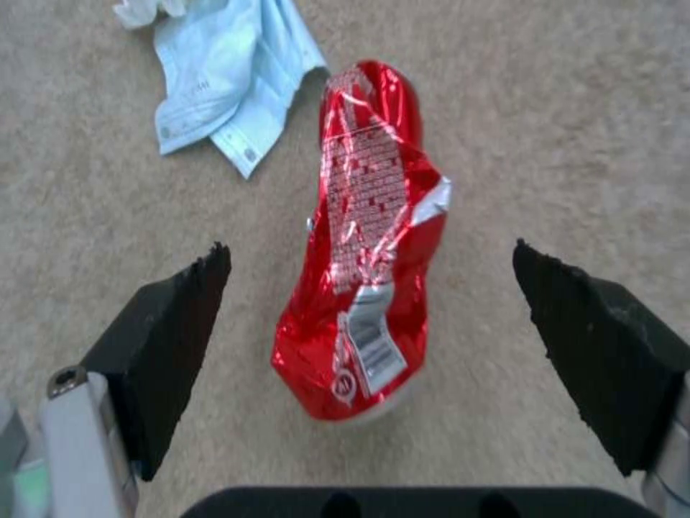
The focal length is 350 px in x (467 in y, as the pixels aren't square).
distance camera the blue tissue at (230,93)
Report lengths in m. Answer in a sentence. The z-distance from the camera to the blue tissue at (230,93) is 0.211 meters.
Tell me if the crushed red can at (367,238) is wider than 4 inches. No
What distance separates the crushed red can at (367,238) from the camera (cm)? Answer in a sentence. Looking through the camera, the crushed red can at (367,238) is about 13.5 centimeters away.
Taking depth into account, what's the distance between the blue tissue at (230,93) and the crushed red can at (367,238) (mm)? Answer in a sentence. The 3D distance between the blue tissue at (230,93) and the crushed red can at (367,238) comes to 130 millimeters.
